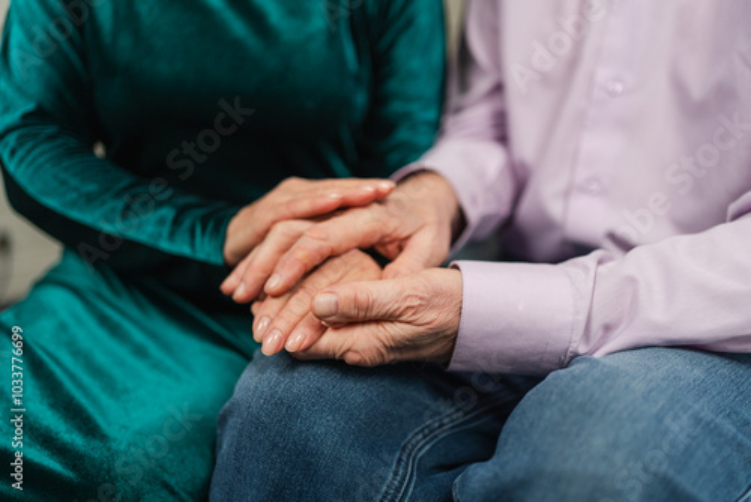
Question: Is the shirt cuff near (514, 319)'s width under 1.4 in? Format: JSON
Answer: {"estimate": false}

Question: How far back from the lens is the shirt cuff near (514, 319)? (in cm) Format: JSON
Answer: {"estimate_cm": 57}

